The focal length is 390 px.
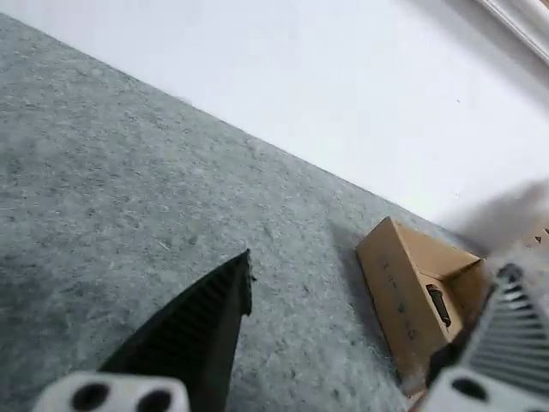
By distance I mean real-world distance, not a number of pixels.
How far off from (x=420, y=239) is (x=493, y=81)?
20.7 cm

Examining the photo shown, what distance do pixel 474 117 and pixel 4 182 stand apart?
0.469m

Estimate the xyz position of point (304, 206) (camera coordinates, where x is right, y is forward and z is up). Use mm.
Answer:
(31, 392, 0)

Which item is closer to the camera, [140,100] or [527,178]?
[140,100]

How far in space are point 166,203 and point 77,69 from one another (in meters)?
0.164

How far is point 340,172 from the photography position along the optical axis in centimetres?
49.3

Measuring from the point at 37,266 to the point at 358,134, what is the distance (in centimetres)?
36.2

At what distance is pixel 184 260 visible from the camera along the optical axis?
25.3 centimetres

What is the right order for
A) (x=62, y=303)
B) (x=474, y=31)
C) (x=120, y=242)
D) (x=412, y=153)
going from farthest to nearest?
(x=412, y=153)
(x=474, y=31)
(x=120, y=242)
(x=62, y=303)

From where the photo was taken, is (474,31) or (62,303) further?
(474,31)

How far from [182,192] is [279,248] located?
90mm

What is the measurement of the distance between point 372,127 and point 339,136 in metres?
0.040

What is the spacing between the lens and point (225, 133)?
1.342 ft

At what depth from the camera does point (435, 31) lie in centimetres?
39.4

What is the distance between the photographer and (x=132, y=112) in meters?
0.343

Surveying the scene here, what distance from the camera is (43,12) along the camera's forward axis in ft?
1.144

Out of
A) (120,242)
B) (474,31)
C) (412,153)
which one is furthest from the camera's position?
(412,153)

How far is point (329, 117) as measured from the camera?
1.451 feet

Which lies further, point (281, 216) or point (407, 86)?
point (407, 86)

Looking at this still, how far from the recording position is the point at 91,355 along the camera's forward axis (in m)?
0.181

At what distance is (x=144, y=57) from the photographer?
38.2 centimetres

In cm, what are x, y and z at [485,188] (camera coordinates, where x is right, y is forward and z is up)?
(28.9, 53.4, 2.5)

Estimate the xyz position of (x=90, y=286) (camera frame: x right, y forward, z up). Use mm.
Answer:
(-97, 205, -42)
